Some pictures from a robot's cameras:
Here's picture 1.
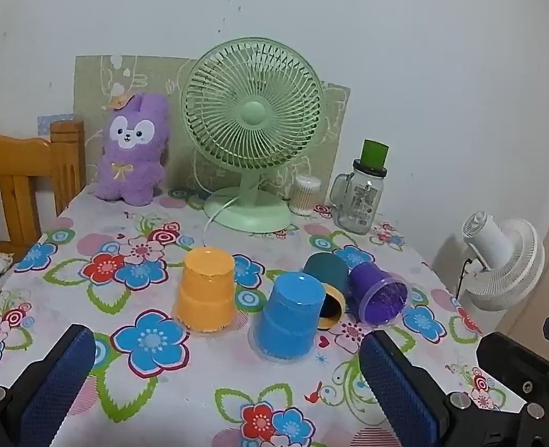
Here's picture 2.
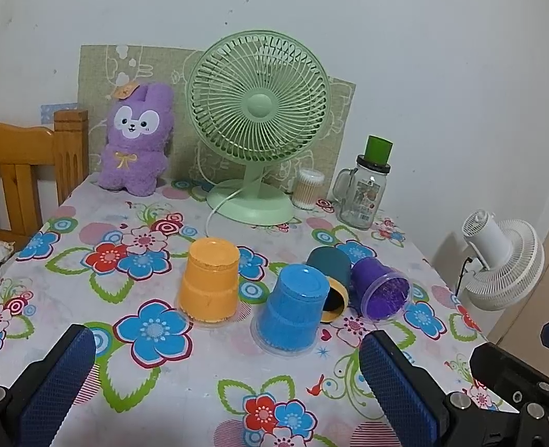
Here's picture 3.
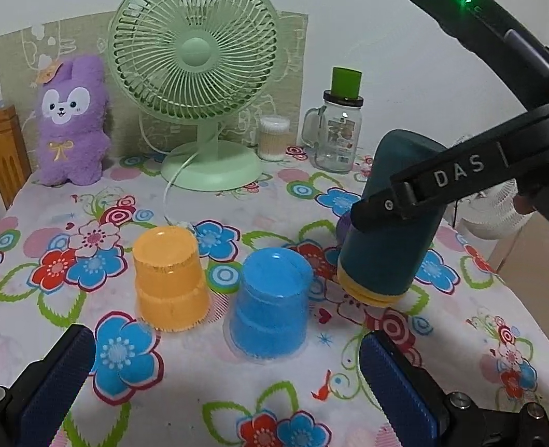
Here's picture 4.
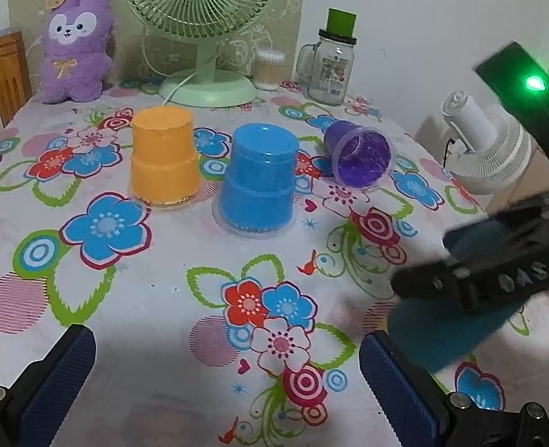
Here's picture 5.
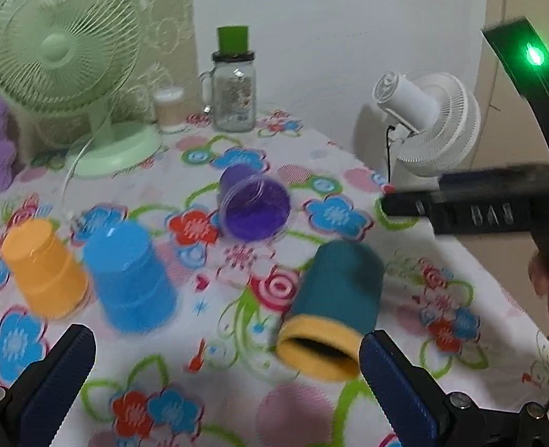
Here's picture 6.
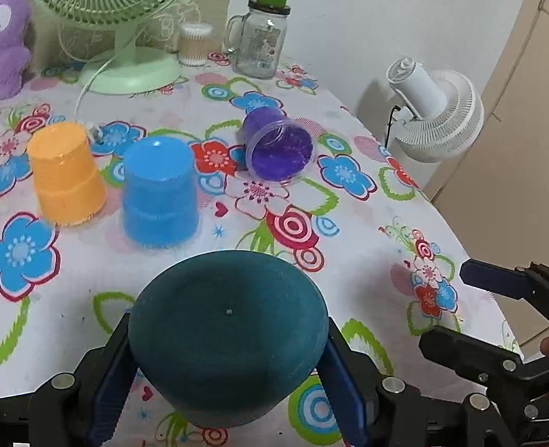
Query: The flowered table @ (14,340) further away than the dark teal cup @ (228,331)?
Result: Yes
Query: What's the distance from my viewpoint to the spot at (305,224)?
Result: Roughly 0.321 m
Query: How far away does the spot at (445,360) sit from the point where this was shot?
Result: Roughly 0.128 m
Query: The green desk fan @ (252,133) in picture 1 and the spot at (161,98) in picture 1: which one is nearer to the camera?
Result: The green desk fan @ (252,133) in picture 1
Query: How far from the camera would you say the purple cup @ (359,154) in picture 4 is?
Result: Roughly 0.379 m
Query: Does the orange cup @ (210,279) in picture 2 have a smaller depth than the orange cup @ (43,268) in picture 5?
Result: No
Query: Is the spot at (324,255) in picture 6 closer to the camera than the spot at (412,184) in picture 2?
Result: Yes
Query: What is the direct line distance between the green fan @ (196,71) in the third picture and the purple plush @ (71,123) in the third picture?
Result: Roughly 0.237 m
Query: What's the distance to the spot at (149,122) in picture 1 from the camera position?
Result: Roughly 0.548 m
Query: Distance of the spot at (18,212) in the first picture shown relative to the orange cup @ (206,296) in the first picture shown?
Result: Roughly 0.613 m
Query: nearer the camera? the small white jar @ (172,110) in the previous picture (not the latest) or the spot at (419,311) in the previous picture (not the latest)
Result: The spot at (419,311) in the previous picture (not the latest)
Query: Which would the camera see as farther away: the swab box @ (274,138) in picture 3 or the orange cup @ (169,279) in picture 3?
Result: The swab box
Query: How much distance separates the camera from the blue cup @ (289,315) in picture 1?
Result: Roughly 0.291 m
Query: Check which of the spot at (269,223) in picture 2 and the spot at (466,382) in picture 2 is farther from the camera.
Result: The spot at (269,223) in picture 2
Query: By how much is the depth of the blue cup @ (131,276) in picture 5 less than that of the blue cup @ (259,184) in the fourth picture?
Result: 0.043 m
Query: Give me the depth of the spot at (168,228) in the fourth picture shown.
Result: Roughly 0.263 m
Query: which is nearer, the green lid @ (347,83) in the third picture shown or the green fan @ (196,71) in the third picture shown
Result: The green fan
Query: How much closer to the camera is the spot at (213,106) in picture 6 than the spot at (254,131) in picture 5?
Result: 0.122 m
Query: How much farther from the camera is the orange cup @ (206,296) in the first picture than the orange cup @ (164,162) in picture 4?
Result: 0.058 m
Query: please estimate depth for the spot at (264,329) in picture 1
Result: Roughly 0.311 m
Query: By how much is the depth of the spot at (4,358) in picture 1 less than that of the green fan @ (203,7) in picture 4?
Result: 0.131 m
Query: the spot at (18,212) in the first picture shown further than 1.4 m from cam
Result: No
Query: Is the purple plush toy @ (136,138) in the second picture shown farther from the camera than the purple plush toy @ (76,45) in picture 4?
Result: Yes
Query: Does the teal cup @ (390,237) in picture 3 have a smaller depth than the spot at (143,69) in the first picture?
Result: Yes
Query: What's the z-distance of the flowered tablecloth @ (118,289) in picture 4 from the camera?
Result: Roughly 0.208 m
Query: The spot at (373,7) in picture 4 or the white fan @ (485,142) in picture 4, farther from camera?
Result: The white fan @ (485,142) in picture 4
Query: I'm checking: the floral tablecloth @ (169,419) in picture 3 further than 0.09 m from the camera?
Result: Yes
